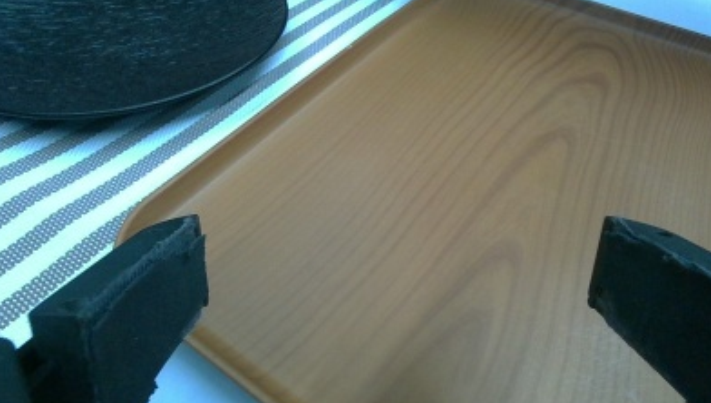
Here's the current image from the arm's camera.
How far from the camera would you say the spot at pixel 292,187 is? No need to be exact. Roughly 8 in.
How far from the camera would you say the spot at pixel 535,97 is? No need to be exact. Roughly 10 in.
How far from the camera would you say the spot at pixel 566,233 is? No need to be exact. Roughly 7 in.
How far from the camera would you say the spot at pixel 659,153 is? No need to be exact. Roughly 9 in.
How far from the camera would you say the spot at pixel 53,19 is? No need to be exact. Roughly 11 in.
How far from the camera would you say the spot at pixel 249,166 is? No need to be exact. Roughly 8 in.
